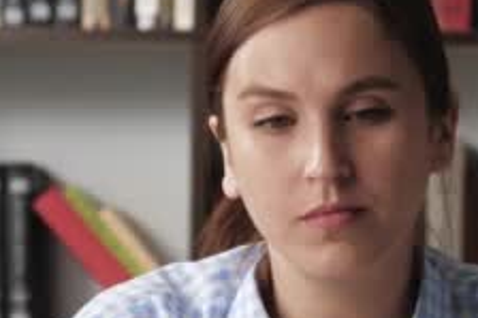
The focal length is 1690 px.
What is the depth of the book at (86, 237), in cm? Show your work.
Edge pixels: (41, 192), (117, 284)
Actual size ≈ 20.5 cm
Size in the image = √((117 - 41)² + (284 - 192)²) = 119 px
Distance from the camera = focal length · actual size / size in the image = 1690 · 20.5 / 119 = 291.1 cm
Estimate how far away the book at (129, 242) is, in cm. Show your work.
Edge pixels: (104, 205), (153, 269)
Actual size ≈ 13.9 cm
Size in the image = √((153 - 104)² + (269 - 205)²) = 81 px
Distance from the camera = focal length · actual size / size in the image = 1690 · 13.9 / 81 = 290.0 cm
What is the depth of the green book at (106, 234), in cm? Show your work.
Edge pixels: (69, 184), (139, 274)
Actual size ≈ 19.7 cm
Size in the image = √((139 - 69)² + (274 - 184)²) = 114 px
Distance from the camera = focal length · actual size / size in the image = 1690 · 19.7 / 114 = 292.0 cm
